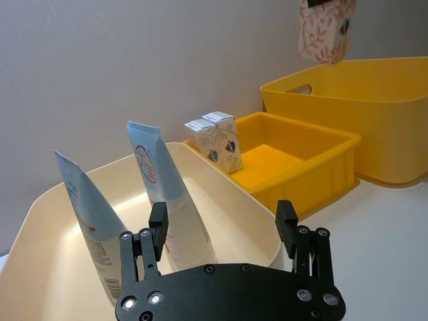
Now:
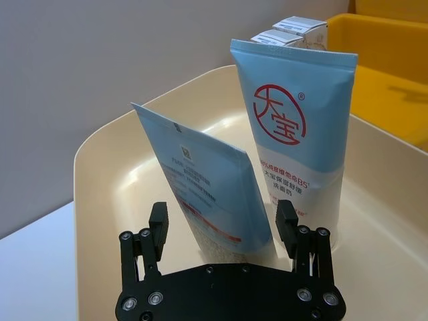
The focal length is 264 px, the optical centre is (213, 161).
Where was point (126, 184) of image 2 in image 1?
[75, 232]
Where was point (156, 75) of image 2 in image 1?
[111, 147]
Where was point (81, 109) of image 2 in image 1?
[49, 168]
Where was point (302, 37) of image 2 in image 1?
[214, 125]
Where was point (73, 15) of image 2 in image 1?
[54, 104]
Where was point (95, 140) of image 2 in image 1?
[55, 193]
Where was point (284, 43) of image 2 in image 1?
[201, 128]
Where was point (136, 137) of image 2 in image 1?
hidden
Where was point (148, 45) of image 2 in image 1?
[107, 126]
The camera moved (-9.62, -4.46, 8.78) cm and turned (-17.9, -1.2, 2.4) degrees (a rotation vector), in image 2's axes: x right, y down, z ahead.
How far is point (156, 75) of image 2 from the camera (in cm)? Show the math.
Match in image 1: (111, 147)
Lens distortion: small
Without the rotation = (111, 147) rotated by (17.9, 1.2, -2.4) degrees = (109, 65)
Parallax in x = 109 - 156 = -47 px
Pixels from centre = 109 - 213 = -104 px
Depth = (focal length · move right - pixels from centre · move ahead) / parallax = (264 · (-9.62) - (-104) · 8.78) / (-47) = (-2539.68 - (-913.12)) / (-47) = -1626.56 / (-47) = 34.6 cm
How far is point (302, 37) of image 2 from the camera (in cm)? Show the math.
Match in image 1: (214, 125)
Lens distortion: small
Without the rotation = (214, 125) rotated by (17.9, 1.2, -2.4) degrees = (216, 34)
Parallax in x = 216 - 302 = -86 px
Pixels from centre = 216 - 213 = 3 px
Depth = (focal length · move right - pixels from centre · move ahead) / parallax = (264 · (-9.62) - 3 · 8.78) / (-86) = (-2539.68 - 26.34) / (-86) = -2566.02 / (-86) = 29.8 cm
